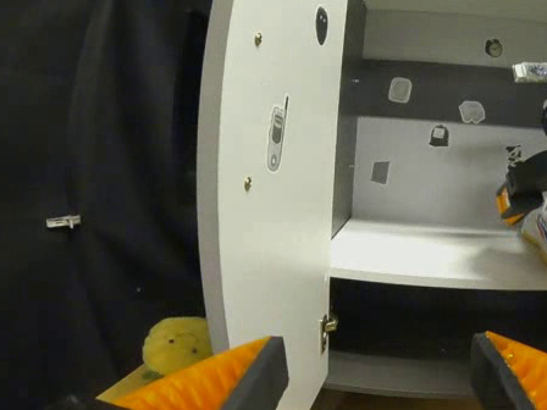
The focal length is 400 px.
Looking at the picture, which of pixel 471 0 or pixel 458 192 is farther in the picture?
pixel 458 192

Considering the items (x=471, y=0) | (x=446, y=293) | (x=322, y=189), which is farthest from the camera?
(x=446, y=293)

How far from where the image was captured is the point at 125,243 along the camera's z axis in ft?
3.318

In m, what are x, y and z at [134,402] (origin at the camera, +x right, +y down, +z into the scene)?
(-0.050, 0.073, 0.107)

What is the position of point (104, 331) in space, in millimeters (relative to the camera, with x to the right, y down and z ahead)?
(-525, 429, 1039)

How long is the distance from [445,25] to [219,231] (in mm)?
631

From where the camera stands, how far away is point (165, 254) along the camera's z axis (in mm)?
1010

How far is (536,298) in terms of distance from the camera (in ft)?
2.012

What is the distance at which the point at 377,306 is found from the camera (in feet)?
2.321

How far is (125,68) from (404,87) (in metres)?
0.707

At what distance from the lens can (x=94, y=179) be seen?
0.961 meters

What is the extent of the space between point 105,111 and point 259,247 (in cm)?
84.1

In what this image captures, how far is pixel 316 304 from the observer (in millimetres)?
437

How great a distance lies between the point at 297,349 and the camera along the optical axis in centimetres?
38.1

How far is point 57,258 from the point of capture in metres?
0.908

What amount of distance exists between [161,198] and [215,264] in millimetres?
781

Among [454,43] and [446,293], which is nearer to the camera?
[454,43]
